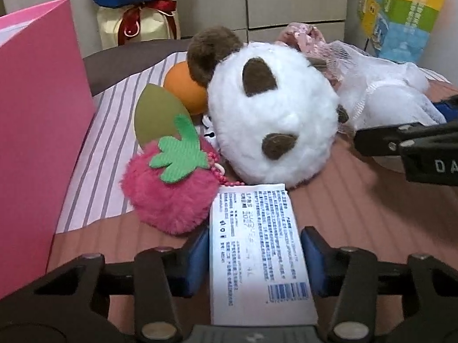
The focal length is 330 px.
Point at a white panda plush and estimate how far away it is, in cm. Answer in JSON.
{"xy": [274, 111], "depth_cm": 16.1}
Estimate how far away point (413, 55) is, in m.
0.648
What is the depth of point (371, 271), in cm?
8.5
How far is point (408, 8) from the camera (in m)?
0.567
